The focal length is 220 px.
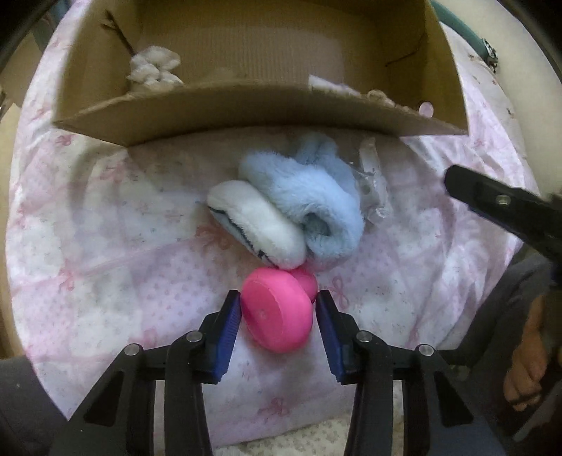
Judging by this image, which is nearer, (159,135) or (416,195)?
(159,135)

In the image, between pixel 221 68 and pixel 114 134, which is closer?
pixel 114 134

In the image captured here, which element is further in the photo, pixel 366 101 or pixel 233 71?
pixel 233 71

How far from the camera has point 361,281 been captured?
150 mm

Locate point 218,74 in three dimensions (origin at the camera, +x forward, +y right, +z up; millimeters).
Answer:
(138, -50, 138)

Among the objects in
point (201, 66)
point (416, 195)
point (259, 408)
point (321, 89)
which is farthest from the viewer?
point (416, 195)

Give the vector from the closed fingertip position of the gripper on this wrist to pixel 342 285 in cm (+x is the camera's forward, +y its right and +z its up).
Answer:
(1.7, 4.6, 0.1)

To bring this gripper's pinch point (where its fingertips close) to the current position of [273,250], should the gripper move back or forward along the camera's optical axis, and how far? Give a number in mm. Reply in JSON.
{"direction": "back", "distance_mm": 32}

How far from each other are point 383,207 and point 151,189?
0.515 feet

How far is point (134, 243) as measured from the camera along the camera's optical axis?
11.7 cm

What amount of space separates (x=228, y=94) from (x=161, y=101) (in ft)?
0.10

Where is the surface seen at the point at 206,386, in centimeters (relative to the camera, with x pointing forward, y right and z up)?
(10.1, -4.3, -8.8)

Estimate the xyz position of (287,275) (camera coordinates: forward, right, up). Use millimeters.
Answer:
(103, 4, -18)

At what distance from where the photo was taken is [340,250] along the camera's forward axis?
0.322 ft

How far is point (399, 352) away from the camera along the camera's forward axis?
66 mm

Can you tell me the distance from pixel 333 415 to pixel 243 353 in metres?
0.09

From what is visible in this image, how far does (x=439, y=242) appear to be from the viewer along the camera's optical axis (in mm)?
172

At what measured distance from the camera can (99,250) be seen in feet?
0.35

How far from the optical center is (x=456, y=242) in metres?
0.19

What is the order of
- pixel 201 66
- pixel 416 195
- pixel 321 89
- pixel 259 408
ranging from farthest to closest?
1. pixel 416 195
2. pixel 201 66
3. pixel 259 408
4. pixel 321 89

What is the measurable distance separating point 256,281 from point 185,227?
6.2 cm

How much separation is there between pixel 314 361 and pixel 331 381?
0.074 ft

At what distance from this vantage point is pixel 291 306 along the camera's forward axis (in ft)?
0.30

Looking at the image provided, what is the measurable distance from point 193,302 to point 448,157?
0.29 metres

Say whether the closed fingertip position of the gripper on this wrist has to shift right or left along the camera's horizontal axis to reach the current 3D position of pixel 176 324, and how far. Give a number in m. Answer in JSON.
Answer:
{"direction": "left", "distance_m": 0.060}

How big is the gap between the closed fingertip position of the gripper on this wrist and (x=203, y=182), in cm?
8.7

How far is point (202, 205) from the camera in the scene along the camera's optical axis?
0.13m
